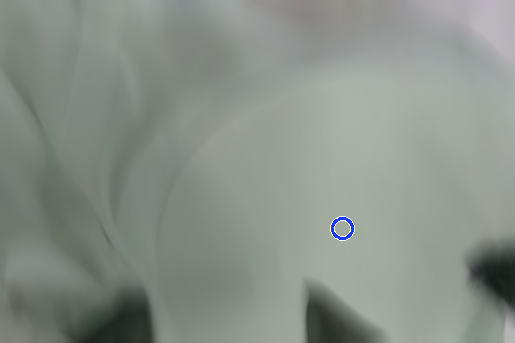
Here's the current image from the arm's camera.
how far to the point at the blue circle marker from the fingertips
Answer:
Approx. 0.043 meters
